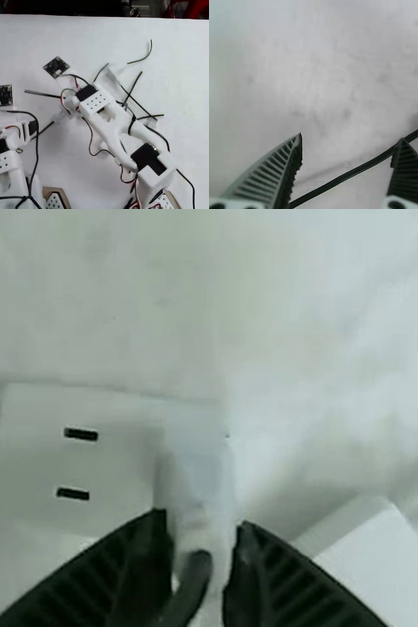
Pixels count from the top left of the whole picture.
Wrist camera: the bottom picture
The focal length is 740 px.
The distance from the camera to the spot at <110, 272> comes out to 16.2 cm.
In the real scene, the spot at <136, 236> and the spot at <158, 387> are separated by 3.3 cm, point to point.
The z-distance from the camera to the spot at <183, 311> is 16.3 cm.
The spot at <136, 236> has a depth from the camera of 16.2 cm.
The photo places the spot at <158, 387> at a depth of 16.3 cm.
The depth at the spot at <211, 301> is 16.3 cm.
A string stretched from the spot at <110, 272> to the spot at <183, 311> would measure 1.8 cm.
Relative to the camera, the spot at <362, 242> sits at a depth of 16.3 cm.
